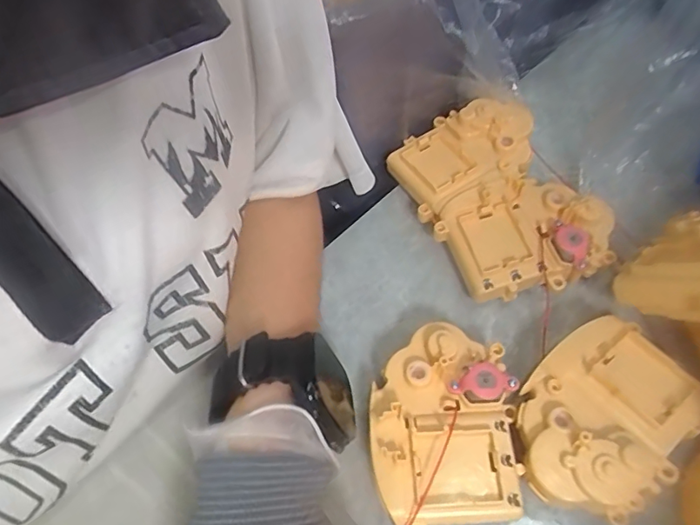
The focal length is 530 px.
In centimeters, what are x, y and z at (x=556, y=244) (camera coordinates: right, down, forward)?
(11.9, -1.0, 30.2)

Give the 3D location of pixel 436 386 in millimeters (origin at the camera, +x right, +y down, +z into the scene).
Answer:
(44, 63, 270)

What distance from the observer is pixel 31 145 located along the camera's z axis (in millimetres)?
175

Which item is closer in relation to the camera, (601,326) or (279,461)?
(279,461)

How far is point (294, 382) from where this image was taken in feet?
0.708

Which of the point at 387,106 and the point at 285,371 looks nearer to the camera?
the point at 285,371

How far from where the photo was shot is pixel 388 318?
0.321 metres

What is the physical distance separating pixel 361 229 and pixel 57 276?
204 millimetres

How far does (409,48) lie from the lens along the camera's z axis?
29.7cm

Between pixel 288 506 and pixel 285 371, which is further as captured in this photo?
pixel 285 371

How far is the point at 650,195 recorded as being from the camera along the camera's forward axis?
35.4cm

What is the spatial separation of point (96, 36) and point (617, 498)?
0.885 feet

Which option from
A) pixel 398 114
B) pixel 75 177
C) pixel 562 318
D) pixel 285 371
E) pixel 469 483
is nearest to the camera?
pixel 75 177

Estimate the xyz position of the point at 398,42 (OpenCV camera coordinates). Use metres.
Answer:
(0.027, -0.122, 0.294)

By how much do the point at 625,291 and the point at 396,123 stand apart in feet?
0.567

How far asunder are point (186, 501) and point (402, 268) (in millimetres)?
179

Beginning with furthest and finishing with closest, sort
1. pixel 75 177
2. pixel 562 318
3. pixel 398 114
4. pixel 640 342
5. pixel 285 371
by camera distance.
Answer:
1. pixel 398 114
2. pixel 562 318
3. pixel 640 342
4. pixel 285 371
5. pixel 75 177

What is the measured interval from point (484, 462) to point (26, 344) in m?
0.199

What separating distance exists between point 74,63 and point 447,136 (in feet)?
0.827

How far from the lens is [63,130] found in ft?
0.588

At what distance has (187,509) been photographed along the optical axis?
0.272 m

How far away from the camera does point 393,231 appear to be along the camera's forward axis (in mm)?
356

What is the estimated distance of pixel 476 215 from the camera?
32.1 centimetres
